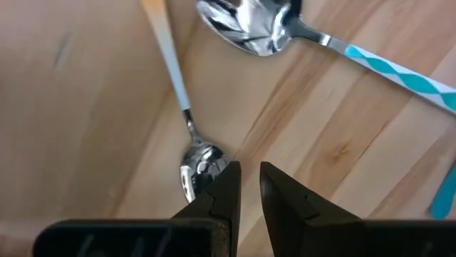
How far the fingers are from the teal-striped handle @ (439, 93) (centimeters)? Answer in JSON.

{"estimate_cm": 12.6}

